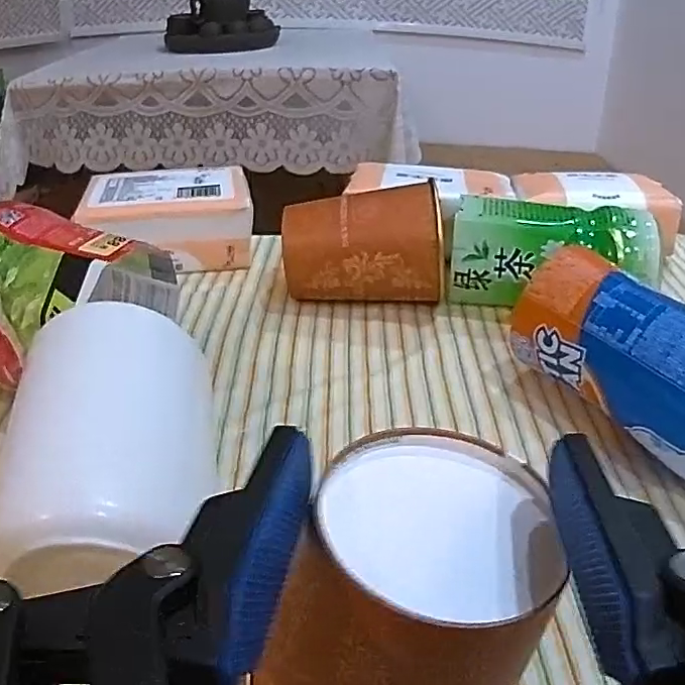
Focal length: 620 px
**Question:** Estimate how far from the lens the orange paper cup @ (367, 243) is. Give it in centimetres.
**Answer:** approximately 32.5 cm

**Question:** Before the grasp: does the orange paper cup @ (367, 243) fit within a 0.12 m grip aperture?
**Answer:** yep

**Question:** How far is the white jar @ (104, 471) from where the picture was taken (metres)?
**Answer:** approximately 0.137 m

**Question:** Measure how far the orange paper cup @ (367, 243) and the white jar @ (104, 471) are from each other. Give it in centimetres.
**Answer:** approximately 20.5 cm

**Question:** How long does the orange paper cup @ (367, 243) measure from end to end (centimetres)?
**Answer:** approximately 8.5 cm

